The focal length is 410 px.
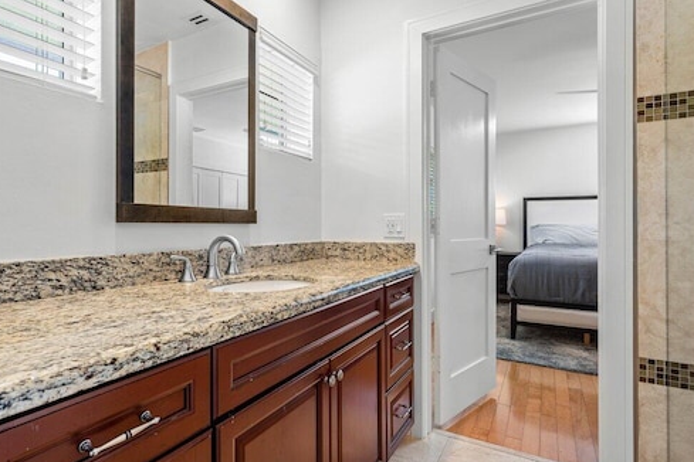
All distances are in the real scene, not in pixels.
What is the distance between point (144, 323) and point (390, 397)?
1.20 meters

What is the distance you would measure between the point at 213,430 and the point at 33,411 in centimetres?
37

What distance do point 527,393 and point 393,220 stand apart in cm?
148

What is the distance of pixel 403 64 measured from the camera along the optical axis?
2147 millimetres

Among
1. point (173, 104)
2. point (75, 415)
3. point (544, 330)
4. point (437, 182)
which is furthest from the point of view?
point (544, 330)

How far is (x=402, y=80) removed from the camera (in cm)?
214

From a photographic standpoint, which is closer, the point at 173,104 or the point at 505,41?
the point at 173,104

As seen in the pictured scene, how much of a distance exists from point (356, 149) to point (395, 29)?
2.11 ft

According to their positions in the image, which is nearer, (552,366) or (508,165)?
(552,366)

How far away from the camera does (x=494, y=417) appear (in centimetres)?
235

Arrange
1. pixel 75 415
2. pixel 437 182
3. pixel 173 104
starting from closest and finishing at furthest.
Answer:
pixel 75 415
pixel 173 104
pixel 437 182

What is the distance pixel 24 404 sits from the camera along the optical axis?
1.59 ft

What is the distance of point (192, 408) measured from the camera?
753 millimetres

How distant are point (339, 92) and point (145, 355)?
77.7 inches

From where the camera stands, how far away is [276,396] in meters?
0.99

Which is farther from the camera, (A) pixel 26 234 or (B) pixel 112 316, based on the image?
(A) pixel 26 234

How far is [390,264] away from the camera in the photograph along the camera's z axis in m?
2.08

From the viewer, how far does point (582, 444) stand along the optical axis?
2.09 metres

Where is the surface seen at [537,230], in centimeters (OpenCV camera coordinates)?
(258, -1, 586)

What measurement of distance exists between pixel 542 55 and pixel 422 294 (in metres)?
2.52

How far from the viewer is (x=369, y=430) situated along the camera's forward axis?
4.98 ft

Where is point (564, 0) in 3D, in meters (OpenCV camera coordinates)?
(0.92, -0.99, 1.84)

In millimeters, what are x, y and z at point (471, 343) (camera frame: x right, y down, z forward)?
(711, 649, 2441)
